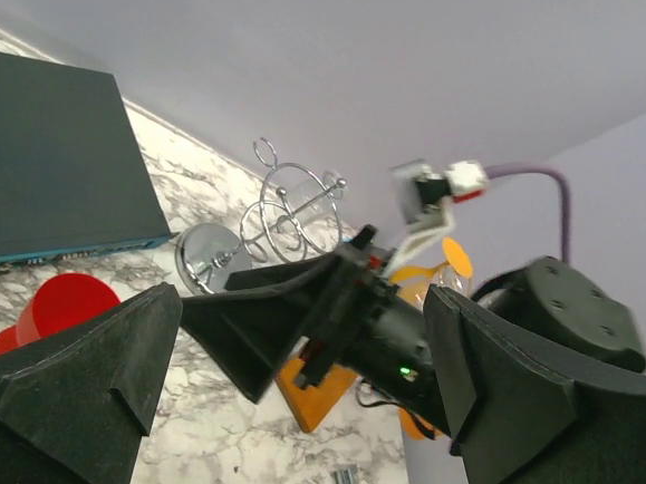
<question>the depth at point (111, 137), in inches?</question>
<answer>25.7 inches</answer>
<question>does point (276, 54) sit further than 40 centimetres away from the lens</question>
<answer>yes</answer>
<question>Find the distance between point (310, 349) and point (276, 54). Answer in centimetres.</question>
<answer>59.2 centimetres</answer>
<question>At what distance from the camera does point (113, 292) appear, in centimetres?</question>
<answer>43.3 centimetres</answer>
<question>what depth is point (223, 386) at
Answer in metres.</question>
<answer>0.681 metres</answer>
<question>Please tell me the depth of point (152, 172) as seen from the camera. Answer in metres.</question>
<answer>0.742 metres</answer>
